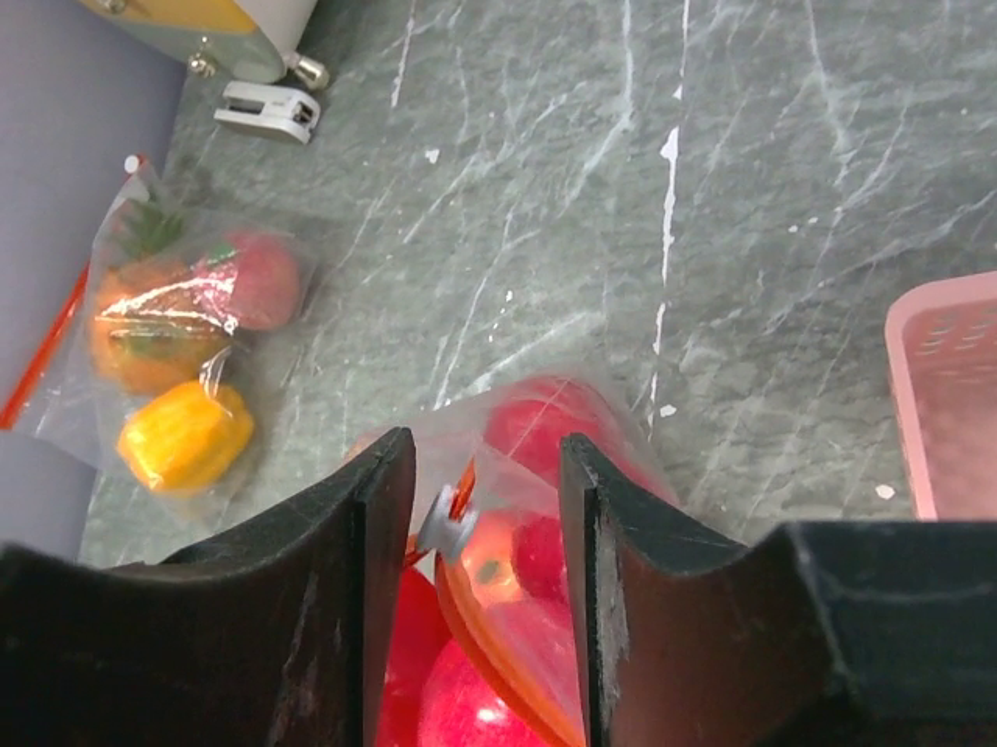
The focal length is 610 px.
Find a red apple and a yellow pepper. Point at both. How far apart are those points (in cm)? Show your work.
Red apple: at (246, 287), depth ≈ 43.0 cm
Yellow pepper: at (181, 442), depth ≈ 42.5 cm
Gap across the image ≈ 11.8 cm
Depth gap = 43.0 − 42.5 = 0.5 cm
Distance = √(gap across the image² + depth gap²) = √(11.8² + 0.5²) = 11.8 cm
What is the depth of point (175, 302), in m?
0.429
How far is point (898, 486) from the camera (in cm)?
29.2
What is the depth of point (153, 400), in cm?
44.3
